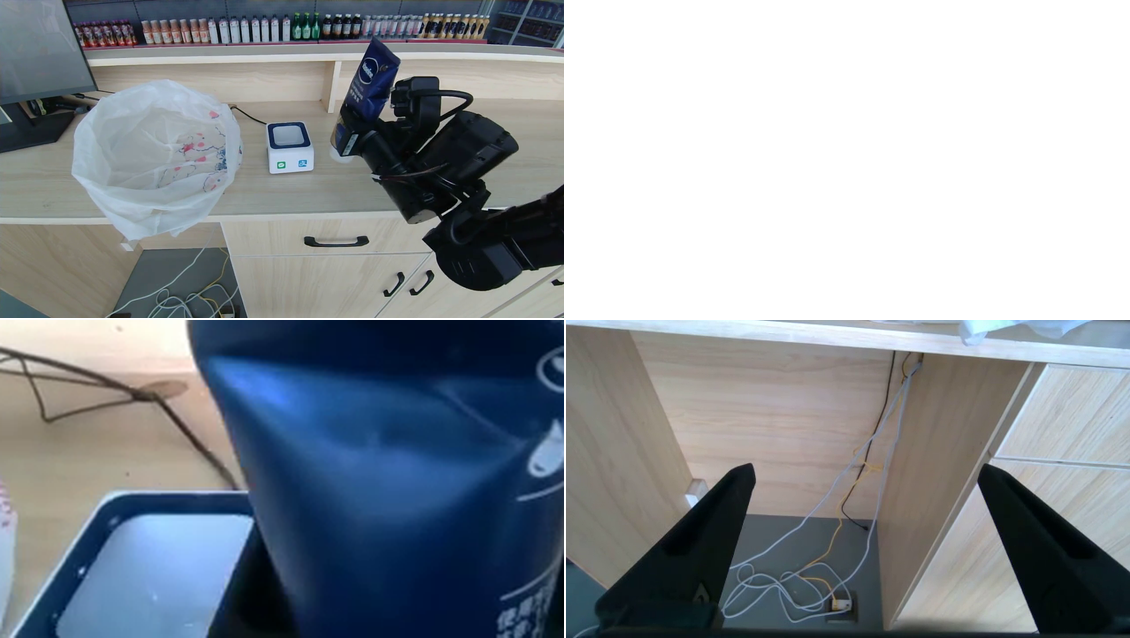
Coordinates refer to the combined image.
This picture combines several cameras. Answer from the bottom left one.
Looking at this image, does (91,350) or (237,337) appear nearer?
(237,337)

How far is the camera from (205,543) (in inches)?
10.21

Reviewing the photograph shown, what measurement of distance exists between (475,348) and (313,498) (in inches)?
0.70

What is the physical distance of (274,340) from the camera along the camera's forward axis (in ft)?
0.166

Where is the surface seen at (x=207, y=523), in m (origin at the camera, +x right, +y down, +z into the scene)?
(-0.029, 0.018, 0.269)

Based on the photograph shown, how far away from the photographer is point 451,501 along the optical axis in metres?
0.051

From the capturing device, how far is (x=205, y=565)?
9.75 inches

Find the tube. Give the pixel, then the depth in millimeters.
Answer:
(400, 380), 49 millimeters

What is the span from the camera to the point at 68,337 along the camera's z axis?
0.604 metres

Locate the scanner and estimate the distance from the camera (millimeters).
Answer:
[123, 628], 229 millimeters

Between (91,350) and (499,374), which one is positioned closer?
(499,374)

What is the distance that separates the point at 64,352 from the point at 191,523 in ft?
1.323

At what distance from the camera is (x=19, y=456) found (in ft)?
1.694

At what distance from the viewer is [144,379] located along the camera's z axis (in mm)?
596

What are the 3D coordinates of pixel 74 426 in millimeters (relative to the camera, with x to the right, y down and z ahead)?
(-165, -43, 545)

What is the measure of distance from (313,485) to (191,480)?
0.397m

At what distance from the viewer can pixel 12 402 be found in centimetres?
60.2
